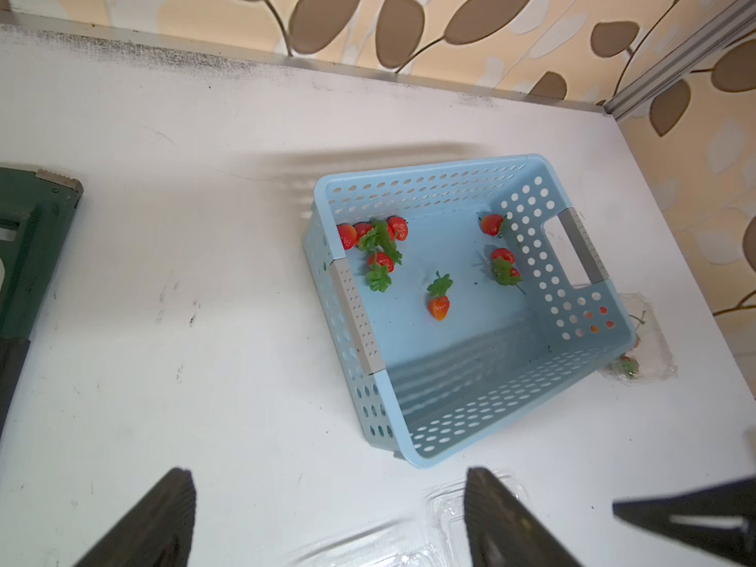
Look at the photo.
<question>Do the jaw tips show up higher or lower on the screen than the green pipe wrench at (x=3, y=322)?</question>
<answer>lower</answer>
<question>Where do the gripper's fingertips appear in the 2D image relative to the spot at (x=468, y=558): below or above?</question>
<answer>above</answer>
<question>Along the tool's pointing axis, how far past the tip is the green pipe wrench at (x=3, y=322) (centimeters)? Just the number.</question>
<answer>13.3</answer>
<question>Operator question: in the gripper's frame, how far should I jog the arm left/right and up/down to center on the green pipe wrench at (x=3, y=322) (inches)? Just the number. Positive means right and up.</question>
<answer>(-8.5, -1.4)</answer>
